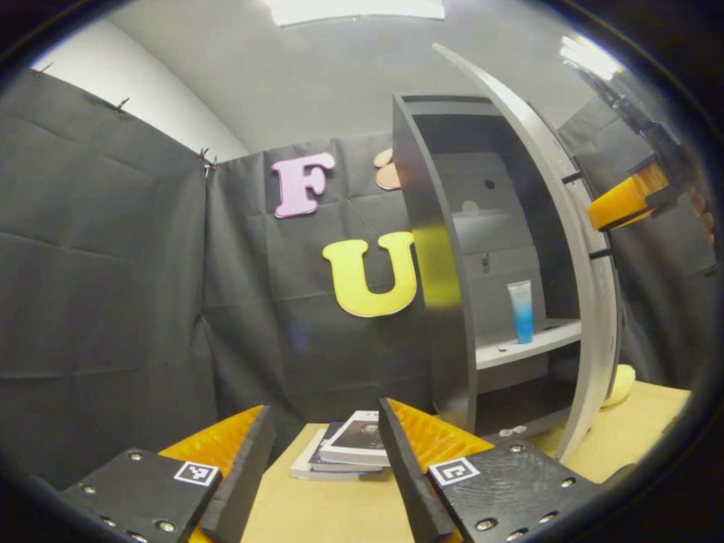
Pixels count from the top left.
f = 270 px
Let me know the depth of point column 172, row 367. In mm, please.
724 millimeters or so.
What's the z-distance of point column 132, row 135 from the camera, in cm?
Around 64.4 centimeters.
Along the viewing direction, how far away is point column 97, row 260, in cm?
That's 50.5 centimeters.
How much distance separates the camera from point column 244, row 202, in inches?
It's about 45.4 inches away.
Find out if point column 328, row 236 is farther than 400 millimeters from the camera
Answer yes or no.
Yes
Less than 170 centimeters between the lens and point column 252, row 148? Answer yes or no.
No
